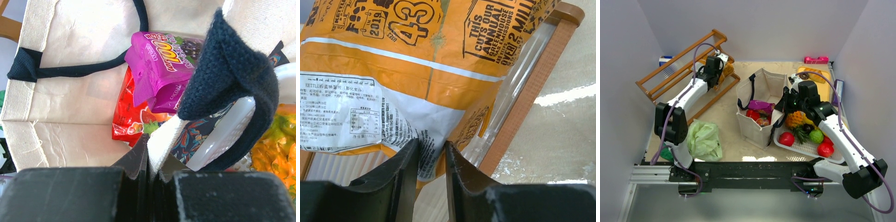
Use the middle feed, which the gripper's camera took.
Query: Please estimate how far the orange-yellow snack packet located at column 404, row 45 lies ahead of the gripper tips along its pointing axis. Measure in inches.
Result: 1.3in
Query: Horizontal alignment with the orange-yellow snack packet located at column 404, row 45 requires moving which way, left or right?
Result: left
